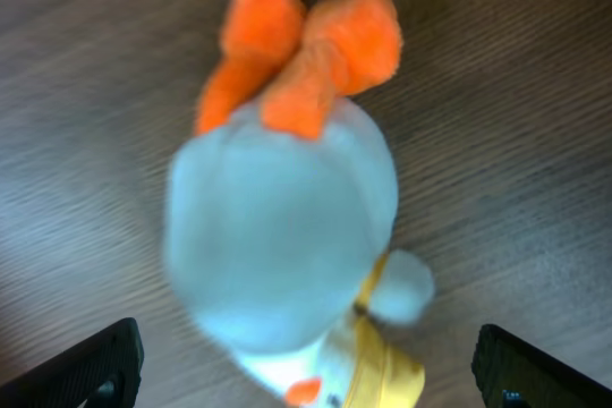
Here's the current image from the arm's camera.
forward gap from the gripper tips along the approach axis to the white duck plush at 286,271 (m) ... 0.012
